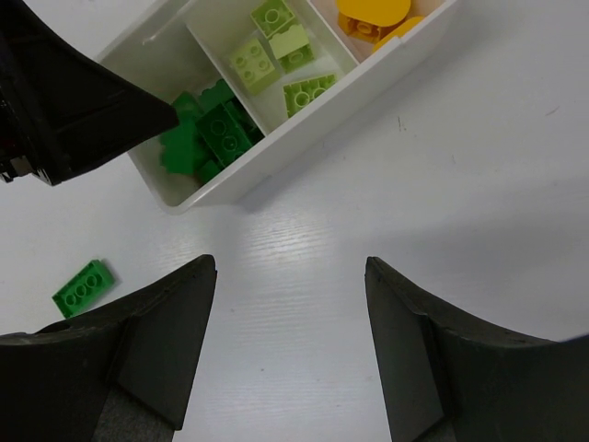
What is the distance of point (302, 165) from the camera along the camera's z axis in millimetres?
337

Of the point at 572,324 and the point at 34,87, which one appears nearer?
the point at 34,87

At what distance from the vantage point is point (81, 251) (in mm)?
382

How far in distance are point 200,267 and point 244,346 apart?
0.784 ft

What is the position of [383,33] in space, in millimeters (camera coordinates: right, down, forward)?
(68, -156, 304)

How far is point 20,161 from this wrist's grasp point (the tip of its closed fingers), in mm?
142

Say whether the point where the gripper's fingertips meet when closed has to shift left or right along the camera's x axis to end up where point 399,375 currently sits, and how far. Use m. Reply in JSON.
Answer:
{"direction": "right", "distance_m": 0.032}

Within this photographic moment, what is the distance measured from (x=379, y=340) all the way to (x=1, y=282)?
461 mm

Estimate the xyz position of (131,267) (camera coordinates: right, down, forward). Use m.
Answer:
(-0.177, 0.050, 0.370)

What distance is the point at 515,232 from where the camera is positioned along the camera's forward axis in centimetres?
29.9

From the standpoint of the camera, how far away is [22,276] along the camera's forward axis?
396 mm

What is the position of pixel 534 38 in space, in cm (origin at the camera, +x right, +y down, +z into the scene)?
(19.5, -15.2, 30.1)

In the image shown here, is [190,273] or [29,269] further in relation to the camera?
[29,269]

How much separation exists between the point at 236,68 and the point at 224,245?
0.164m

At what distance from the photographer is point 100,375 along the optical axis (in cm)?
6.7

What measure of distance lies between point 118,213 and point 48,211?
0.291ft

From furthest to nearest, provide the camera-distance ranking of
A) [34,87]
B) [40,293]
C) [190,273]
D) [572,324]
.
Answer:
1. [40,293]
2. [572,324]
3. [34,87]
4. [190,273]

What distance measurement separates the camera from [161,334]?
0.095 metres

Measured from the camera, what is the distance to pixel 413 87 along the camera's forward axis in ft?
1.047

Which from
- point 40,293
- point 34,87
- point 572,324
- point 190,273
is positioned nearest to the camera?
point 190,273

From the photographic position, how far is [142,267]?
0.367 m

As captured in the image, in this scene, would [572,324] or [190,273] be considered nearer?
[190,273]

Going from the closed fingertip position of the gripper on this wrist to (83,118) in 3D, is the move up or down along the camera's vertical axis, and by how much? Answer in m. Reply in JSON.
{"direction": "up", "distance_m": 0.071}

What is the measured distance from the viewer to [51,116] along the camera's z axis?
0.174 meters

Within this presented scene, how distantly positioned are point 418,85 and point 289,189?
148 millimetres

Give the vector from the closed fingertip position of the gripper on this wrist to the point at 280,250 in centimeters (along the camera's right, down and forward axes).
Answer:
(-1.5, 1.0, 19.0)

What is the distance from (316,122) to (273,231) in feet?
0.384
